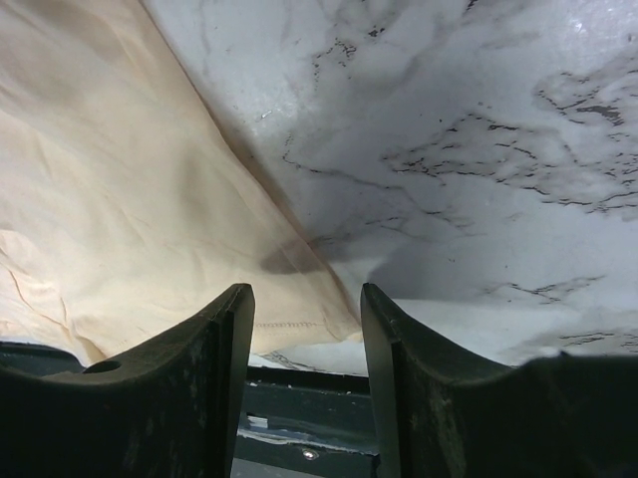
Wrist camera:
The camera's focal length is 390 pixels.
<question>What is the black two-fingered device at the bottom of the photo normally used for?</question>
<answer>It is normally used for grasping and holding objects.</answer>
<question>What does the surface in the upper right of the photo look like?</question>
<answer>It is a whitish-grey surface with a dark-veined, marble-like pattern.</answer>
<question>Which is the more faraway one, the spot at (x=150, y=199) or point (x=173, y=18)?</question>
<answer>The spot at (x=150, y=199) is the farther one.</answer>
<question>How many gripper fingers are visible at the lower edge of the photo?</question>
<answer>Two gripper fingers.</answer>
